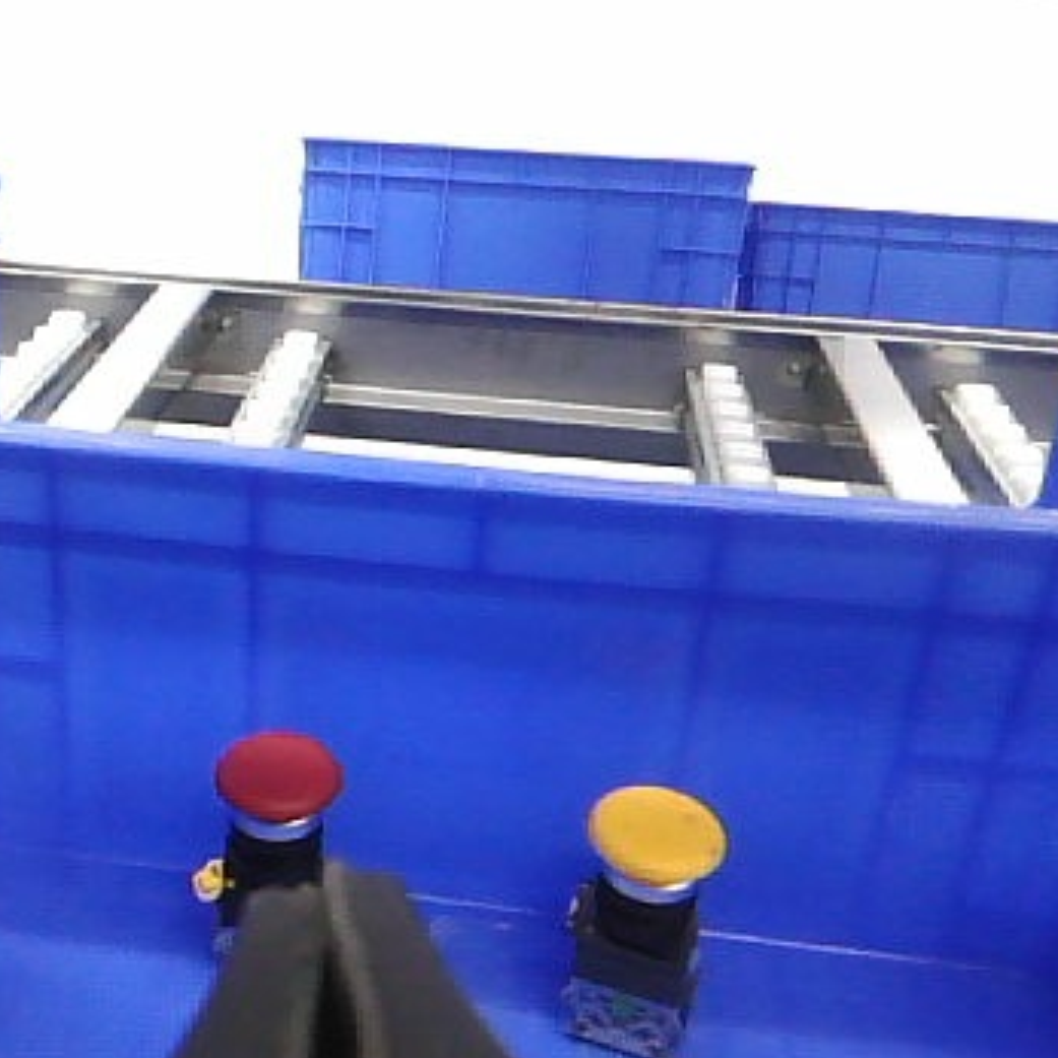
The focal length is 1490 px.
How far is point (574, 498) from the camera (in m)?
0.426
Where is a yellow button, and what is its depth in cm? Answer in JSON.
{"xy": [657, 833], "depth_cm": 41.6}
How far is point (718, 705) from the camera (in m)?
0.449
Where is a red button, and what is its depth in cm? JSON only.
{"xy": [278, 772], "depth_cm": 43.5}
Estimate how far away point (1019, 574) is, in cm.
41.7
